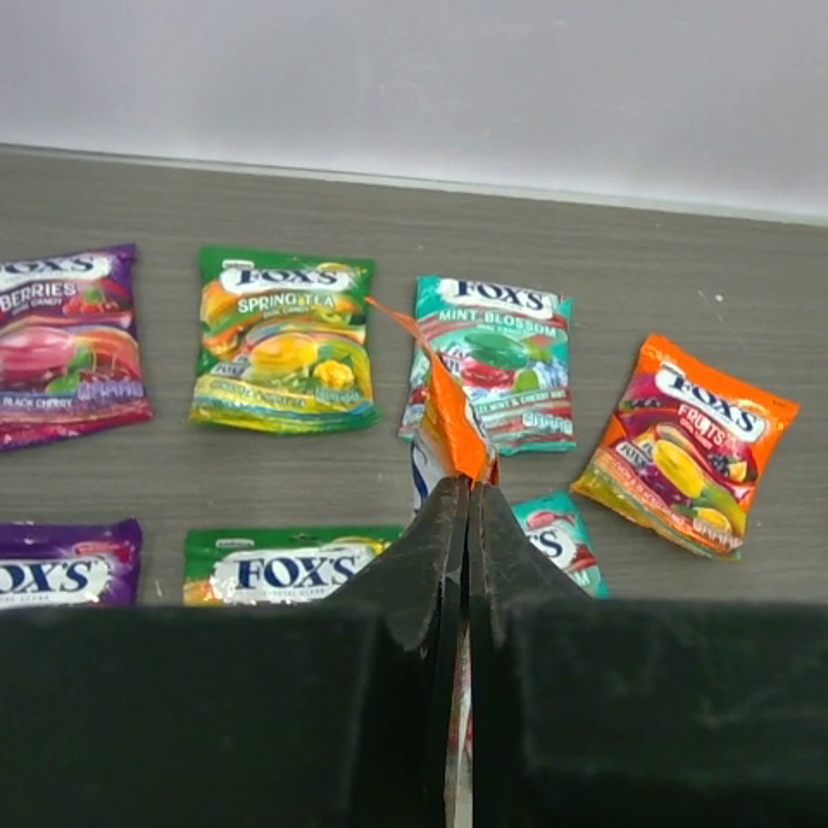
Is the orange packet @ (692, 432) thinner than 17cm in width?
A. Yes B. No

A

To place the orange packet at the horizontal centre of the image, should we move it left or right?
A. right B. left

B

